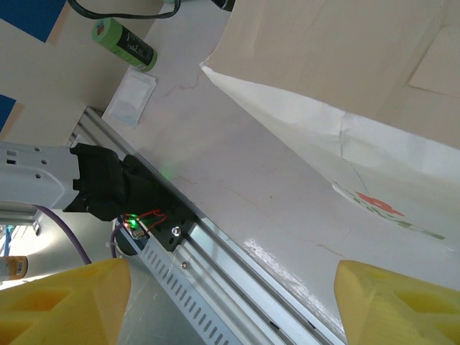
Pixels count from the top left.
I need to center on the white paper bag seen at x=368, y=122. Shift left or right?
right

